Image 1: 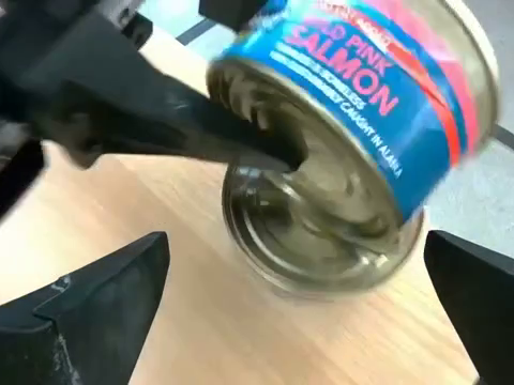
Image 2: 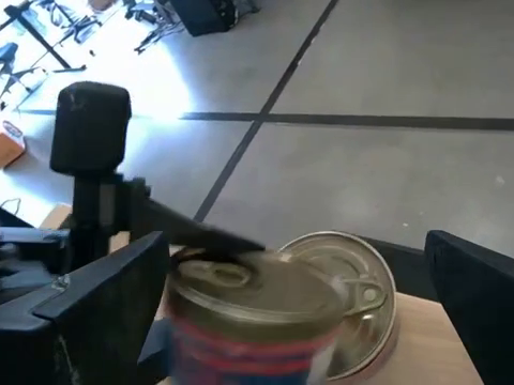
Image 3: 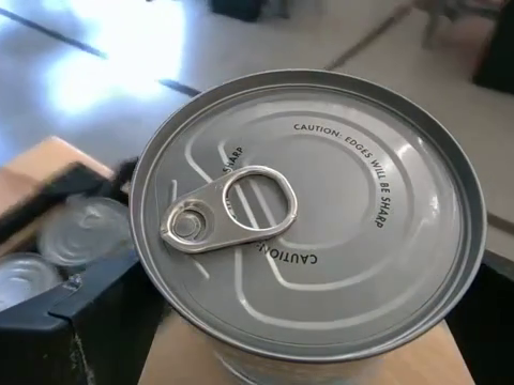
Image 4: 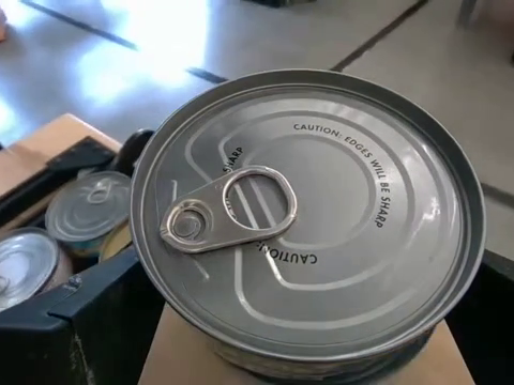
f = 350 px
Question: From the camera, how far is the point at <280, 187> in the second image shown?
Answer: 171.4 centimeters, roughly.

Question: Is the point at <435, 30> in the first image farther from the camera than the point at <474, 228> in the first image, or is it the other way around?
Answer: The point at <474, 228> in the first image lies farther out.

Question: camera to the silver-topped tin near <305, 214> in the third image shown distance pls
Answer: Roughly 8.5 centimeters.

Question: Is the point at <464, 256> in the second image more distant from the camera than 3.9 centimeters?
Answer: yes

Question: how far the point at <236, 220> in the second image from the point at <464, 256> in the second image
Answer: Roughly 163.6 centimeters.

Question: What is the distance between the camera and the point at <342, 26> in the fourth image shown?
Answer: The depth is 246.6 centimeters.

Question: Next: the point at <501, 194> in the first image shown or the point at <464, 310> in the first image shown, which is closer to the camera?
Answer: The point at <464, 310> in the first image shown is nearer.

